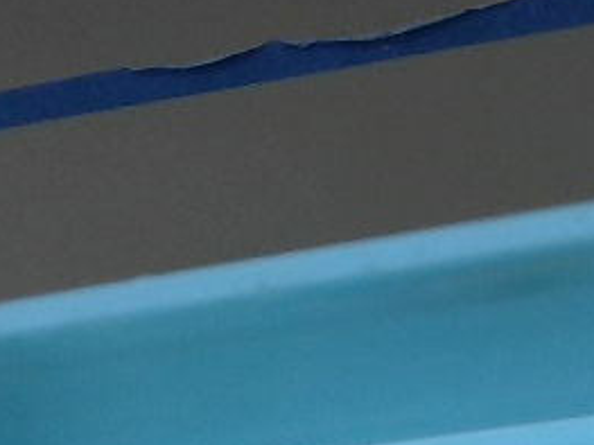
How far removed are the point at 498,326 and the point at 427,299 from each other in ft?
0.061

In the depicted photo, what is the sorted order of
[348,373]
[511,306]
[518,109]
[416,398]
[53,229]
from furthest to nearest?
1. [53,229]
2. [518,109]
3. [416,398]
4. [348,373]
5. [511,306]

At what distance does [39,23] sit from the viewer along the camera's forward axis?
10.80 inches

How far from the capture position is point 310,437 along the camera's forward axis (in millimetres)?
201

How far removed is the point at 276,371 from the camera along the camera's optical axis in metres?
0.154

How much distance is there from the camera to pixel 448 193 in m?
0.230

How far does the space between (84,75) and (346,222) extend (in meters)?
0.078

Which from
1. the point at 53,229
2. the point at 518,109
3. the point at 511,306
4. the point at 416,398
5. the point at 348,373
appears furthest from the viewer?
the point at 53,229

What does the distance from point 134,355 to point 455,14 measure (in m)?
0.134

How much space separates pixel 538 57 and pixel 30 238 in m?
0.126

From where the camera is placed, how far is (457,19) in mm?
242

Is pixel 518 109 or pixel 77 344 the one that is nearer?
pixel 77 344

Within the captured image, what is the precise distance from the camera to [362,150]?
0.239 m

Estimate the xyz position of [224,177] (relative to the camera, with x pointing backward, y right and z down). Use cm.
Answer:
(-24.7, -1.7, -1.0)

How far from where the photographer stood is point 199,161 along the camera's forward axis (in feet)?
0.821

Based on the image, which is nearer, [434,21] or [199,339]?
[199,339]

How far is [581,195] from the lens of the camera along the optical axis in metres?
0.222

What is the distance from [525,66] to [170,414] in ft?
0.377

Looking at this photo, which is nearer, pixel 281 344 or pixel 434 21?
pixel 281 344

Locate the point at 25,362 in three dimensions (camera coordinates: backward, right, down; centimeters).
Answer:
(-14.1, -3.6, 1.9)

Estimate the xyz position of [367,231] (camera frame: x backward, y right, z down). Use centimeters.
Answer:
(-23.3, 1.6, 0.2)

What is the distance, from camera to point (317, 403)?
0.574 ft

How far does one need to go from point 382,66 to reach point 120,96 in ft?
0.211
